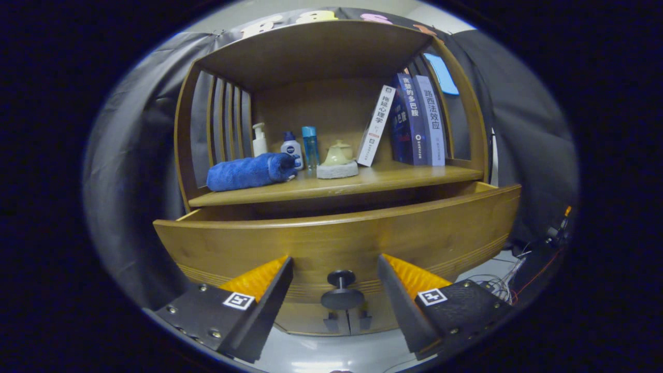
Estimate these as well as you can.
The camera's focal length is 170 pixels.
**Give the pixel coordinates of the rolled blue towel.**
(248, 172)

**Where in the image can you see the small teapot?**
(337, 154)

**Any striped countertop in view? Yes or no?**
no

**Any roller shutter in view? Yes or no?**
no

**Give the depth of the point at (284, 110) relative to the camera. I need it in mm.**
Maybe 504 mm.

